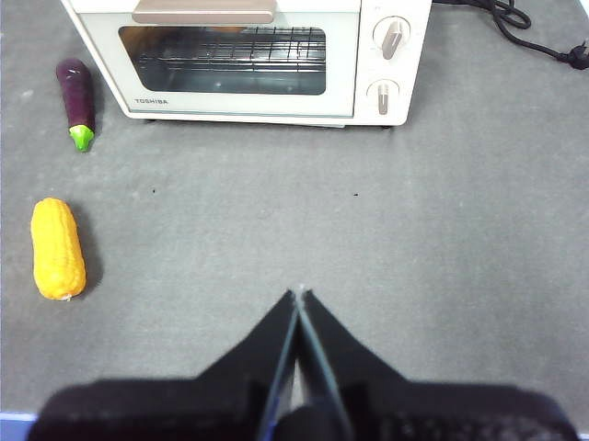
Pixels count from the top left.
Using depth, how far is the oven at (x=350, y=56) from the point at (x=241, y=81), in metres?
roughly 0.132 m

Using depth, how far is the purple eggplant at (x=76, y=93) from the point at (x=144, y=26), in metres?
roughly 0.194 m

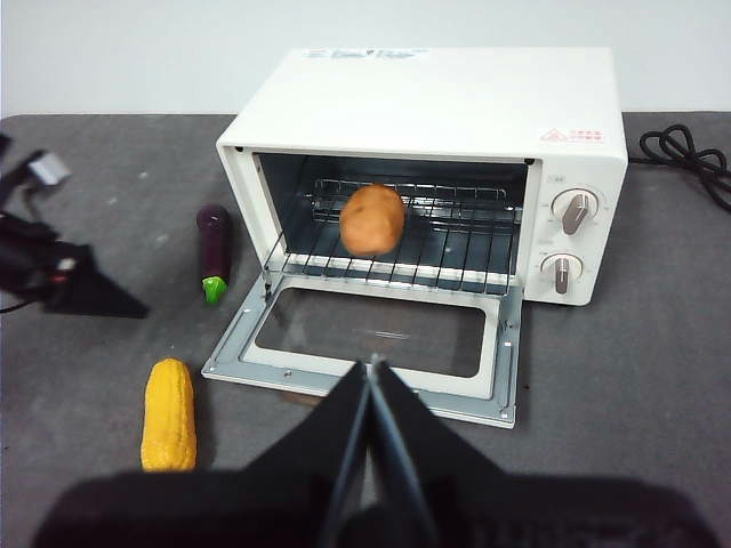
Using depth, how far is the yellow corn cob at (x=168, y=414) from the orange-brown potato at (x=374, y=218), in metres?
roughly 0.261 m

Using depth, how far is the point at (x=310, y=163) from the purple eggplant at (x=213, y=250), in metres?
roughly 0.161 m

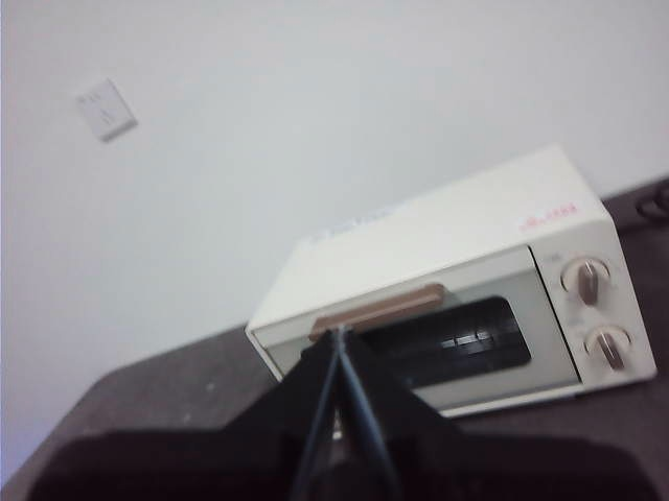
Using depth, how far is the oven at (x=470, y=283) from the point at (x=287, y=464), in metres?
roughly 0.380 m

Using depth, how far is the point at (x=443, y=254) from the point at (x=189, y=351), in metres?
roughly 0.764 m

